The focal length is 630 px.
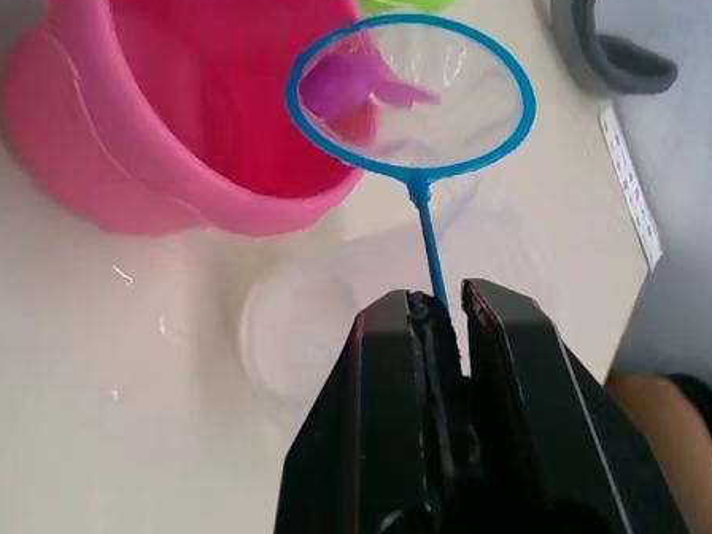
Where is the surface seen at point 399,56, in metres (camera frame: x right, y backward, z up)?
(0.014, -0.203, 0.070)

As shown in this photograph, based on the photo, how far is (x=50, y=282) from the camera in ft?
0.808

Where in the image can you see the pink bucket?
(174, 113)

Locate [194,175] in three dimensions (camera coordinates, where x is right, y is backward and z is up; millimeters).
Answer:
(-48, -190, 28)

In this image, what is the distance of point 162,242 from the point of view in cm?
28.0

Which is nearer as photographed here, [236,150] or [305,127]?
[305,127]

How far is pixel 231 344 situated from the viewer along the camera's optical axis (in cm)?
29.8

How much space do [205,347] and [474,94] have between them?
16.7 centimetres

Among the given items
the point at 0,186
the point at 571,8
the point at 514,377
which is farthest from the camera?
the point at 571,8

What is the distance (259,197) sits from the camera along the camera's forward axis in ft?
0.661

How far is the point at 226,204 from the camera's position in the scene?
19.9cm

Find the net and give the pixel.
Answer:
[414,97]

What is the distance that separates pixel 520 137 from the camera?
0.183m

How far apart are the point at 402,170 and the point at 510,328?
0.361 feet

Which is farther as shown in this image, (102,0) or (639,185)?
(639,185)

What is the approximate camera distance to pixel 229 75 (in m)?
0.283

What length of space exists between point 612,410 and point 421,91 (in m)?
0.155

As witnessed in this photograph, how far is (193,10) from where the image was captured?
0.852 ft

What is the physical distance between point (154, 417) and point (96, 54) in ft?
0.505
